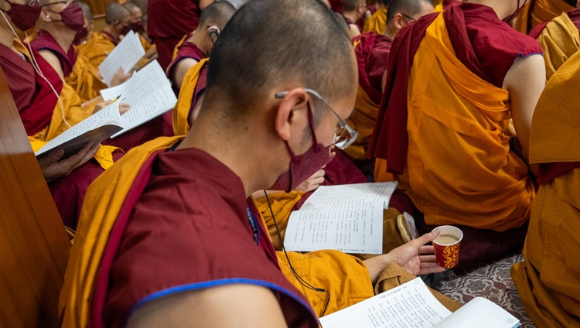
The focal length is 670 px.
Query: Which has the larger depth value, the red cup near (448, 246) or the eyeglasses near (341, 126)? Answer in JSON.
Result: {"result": "red cup"}
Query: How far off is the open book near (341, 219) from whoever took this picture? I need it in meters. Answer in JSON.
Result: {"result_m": 1.532}
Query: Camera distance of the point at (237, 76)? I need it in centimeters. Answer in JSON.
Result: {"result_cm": 95.7}
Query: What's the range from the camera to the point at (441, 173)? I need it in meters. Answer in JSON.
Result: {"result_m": 1.653}
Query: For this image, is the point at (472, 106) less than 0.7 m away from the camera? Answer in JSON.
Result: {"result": false}
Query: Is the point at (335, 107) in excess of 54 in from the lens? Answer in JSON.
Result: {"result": false}
